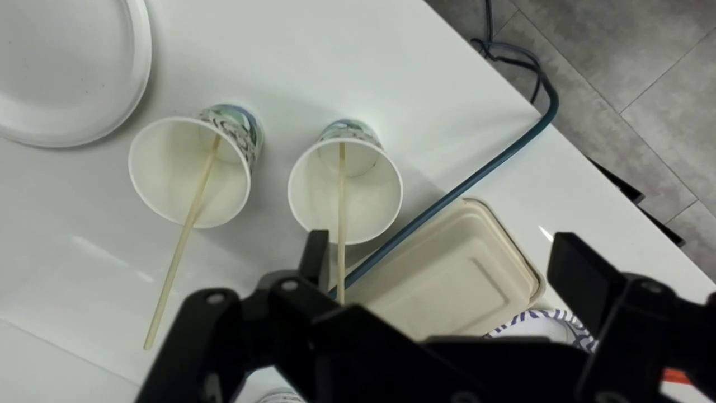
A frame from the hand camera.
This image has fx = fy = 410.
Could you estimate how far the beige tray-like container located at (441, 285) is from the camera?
Roughly 395 millimeters from the viewpoint.

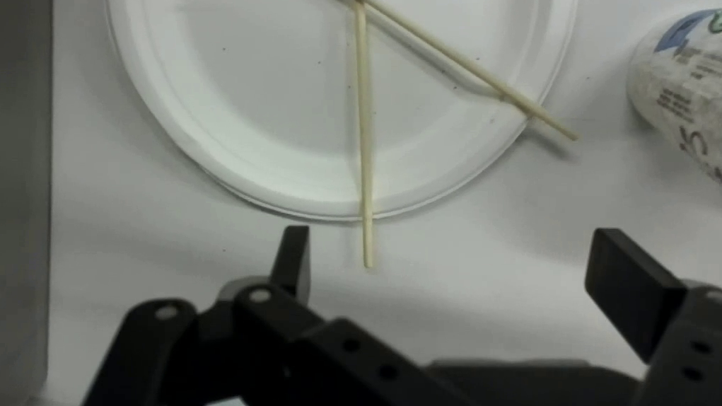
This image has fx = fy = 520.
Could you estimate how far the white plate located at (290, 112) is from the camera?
Roughly 287 millimeters from the viewpoint.

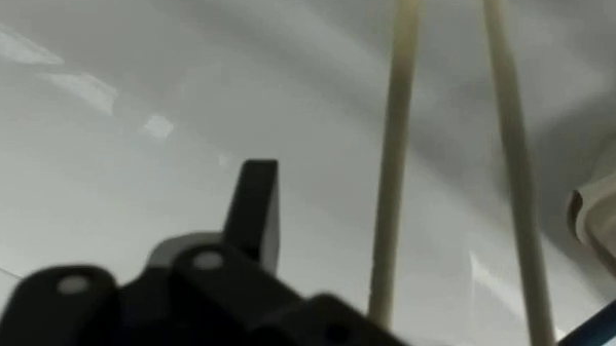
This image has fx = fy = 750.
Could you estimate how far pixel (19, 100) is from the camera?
Roughly 364 millimeters from the viewpoint.

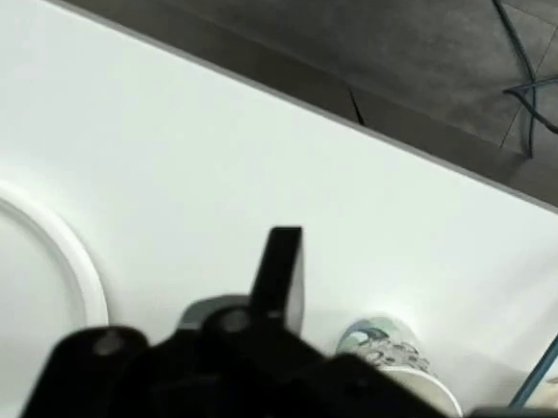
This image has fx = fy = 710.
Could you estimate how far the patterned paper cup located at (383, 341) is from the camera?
Roughly 456 millimeters from the viewpoint.

